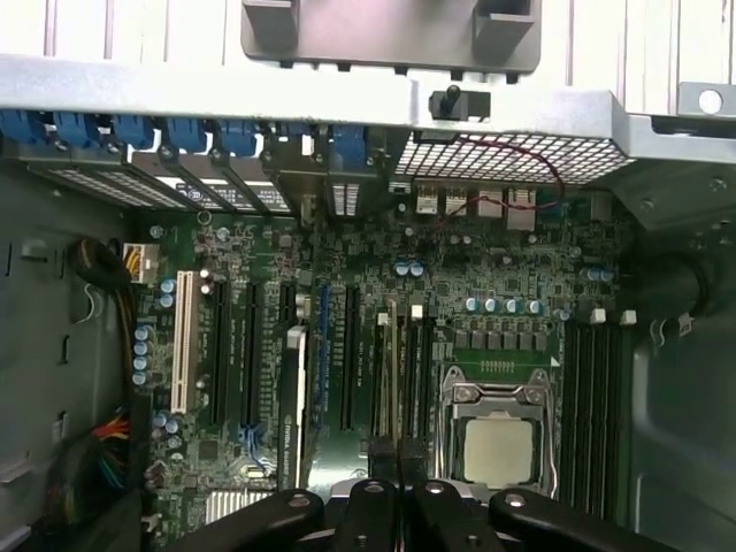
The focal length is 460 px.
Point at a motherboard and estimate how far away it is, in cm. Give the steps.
Pixel: (430, 316)
Endpoints: (135, 381), (564, 344)
Size in the image = √((564 − 135)² + (381 − 344)²) = 431 px
Physical size ≈ 27.2 cm
Distance from the camera = focal length × physical size / size in the image = 460 × 27.2 / 431 = 29.0 cm
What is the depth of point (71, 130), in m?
0.164
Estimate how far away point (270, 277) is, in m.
0.290
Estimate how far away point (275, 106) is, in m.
0.141
